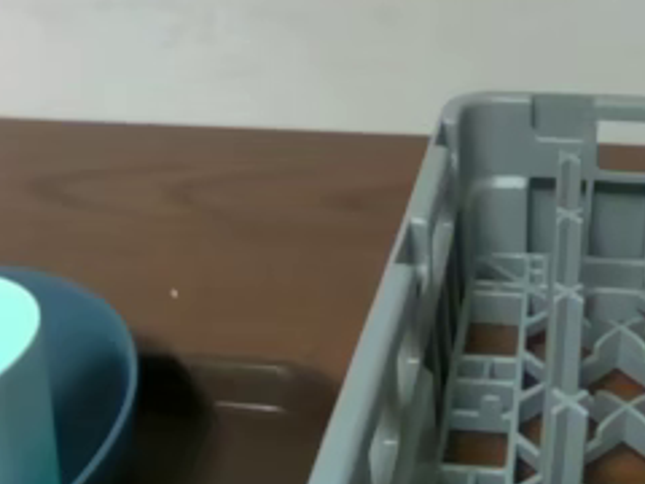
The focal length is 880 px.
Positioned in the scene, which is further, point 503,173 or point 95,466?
point 503,173

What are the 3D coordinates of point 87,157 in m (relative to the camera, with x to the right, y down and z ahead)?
(-0.153, -0.056, 0.621)

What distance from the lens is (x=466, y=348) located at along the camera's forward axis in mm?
387

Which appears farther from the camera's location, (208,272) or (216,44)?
(216,44)

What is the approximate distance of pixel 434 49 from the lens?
584 mm

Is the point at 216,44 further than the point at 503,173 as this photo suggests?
Yes

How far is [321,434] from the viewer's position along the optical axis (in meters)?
0.36

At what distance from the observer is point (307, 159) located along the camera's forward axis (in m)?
0.59

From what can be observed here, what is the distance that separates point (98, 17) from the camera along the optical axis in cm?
63.7

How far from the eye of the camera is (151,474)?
348 millimetres

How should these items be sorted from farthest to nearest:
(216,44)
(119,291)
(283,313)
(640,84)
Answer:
(216,44), (640,84), (119,291), (283,313)

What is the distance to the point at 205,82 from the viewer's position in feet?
2.10

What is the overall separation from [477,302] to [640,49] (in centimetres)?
24.5

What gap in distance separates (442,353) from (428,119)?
30.4cm

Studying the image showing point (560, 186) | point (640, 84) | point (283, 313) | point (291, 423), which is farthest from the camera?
point (640, 84)

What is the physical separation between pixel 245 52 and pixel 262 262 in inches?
7.72

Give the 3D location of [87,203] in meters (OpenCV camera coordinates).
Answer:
(-0.139, -0.023, 0.564)

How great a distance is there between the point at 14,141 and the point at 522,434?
453 mm

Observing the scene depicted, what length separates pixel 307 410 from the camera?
36.8 cm

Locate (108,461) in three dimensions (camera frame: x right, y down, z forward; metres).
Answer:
(-0.066, 0.070, 0.291)

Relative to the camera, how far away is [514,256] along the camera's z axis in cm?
42.3

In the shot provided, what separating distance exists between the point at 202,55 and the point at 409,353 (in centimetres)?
40.5
